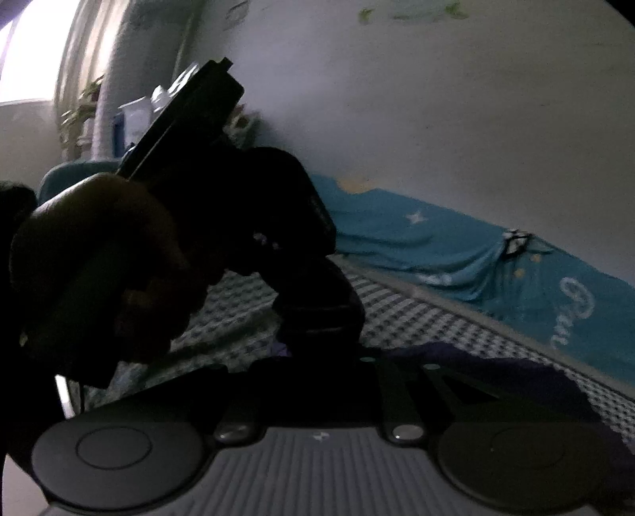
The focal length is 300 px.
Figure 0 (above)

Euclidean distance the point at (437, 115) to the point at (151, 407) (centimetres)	71.0
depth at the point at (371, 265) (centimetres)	60.7
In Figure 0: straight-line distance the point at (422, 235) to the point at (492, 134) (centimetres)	27.9
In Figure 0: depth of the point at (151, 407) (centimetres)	6.1
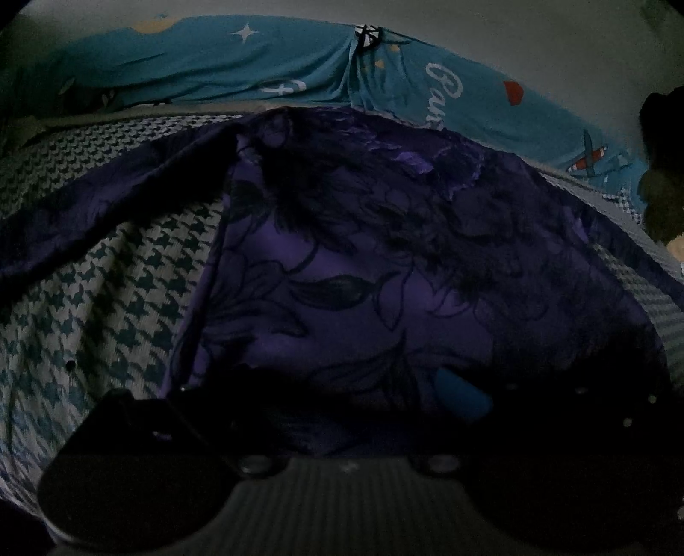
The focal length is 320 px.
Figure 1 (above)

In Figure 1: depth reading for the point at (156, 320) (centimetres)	16.9
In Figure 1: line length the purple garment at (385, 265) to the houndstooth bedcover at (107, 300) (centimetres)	19.1
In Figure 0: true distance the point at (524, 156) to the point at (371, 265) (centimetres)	40.7
